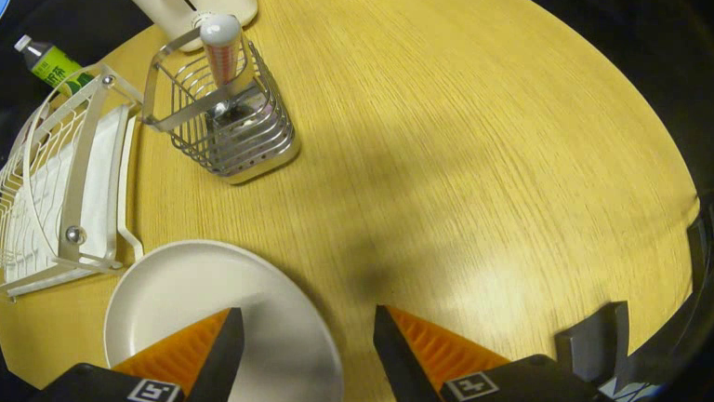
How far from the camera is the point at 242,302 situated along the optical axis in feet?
0.598

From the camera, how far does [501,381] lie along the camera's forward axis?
7.1 centimetres

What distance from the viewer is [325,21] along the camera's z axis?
0.946ft

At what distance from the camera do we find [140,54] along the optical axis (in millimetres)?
361

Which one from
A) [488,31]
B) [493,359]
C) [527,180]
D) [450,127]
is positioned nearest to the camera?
[493,359]

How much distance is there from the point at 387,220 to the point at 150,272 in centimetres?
18.4

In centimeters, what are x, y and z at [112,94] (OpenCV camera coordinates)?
(-35.9, -18.5, 31.9)

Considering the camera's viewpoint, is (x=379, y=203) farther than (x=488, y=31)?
No

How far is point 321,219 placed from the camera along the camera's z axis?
20.6 cm

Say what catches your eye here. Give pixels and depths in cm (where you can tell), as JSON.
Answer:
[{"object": "metal wire basket", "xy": [231, 120]}, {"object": "spoon", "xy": [222, 56]}, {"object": "round wooden table", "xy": [450, 154], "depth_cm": 20.7}, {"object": "white plate", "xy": [264, 368], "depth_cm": 16.6}, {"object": "white wire dish rack", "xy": [56, 191]}, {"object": "green label", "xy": [53, 64]}]

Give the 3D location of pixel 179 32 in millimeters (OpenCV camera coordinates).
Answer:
(-206, -239, 269)

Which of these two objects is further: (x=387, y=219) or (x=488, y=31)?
(x=488, y=31)

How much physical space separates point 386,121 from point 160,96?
0.917ft

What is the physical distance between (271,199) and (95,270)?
0.540ft

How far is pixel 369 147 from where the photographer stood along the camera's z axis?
0.719ft

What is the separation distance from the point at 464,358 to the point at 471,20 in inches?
13.40

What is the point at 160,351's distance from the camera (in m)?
0.088

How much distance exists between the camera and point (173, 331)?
0.595 feet
